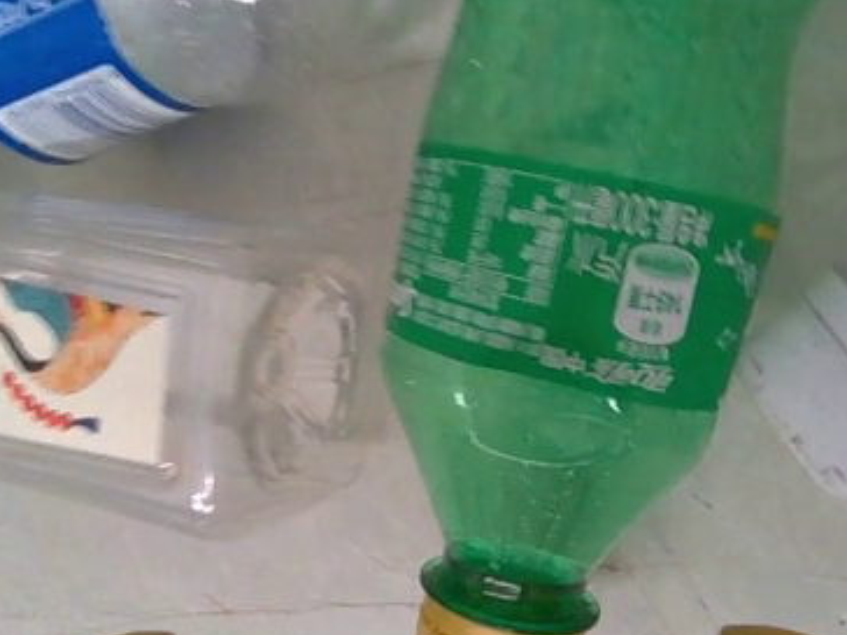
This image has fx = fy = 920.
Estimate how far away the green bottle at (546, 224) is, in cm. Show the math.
True size ≈ 5.4 cm
Endpoints: (411, 199), (761, 266)
Size in the image = √((761 - 411)² + (266 - 199)²) = 356 px
Distance from the camera = focal length × true size / size in the image = 920 × 5.4 / 356 = 14.0 cm
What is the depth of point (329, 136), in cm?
20.7
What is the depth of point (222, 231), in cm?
15.5
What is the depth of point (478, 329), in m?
0.13
